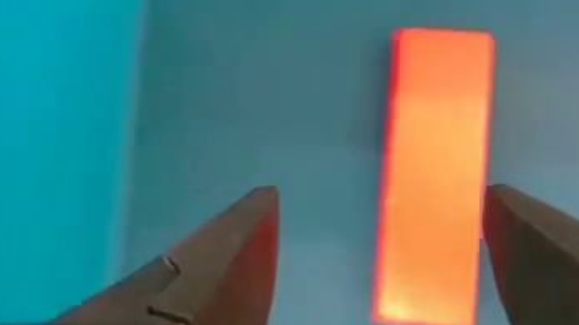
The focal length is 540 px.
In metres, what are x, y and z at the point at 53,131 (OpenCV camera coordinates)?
(-0.071, -0.010, 0.170)

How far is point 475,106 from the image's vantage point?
0.542 feet

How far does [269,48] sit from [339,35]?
0.085 feet

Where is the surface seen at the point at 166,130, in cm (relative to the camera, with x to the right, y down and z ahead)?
(-4.5, -1.2, 20.6)

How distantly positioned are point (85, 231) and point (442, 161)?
0.395 feet

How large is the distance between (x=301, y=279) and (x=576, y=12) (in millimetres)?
134

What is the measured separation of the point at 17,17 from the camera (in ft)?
0.491

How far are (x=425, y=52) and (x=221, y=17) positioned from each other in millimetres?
79

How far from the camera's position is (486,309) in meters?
0.183

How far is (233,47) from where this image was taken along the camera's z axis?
20.1cm

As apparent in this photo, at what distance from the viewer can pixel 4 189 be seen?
0.154m

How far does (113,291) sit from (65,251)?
124mm

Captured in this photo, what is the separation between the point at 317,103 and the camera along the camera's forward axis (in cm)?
19.4

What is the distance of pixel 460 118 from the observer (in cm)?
16.6

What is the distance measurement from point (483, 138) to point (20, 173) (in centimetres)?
13.6

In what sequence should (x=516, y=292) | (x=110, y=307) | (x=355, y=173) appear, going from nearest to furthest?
1. (x=110, y=307)
2. (x=516, y=292)
3. (x=355, y=173)

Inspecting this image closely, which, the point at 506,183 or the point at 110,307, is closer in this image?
the point at 110,307

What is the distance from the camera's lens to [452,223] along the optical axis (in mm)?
167

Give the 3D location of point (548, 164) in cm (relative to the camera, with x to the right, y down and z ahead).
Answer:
(8.8, 0.1, 17.7)

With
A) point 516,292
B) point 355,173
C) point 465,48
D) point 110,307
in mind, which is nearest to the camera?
point 110,307

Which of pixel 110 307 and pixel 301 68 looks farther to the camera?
pixel 301 68

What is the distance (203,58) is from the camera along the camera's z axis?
0.203 meters

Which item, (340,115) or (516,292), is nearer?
(516,292)
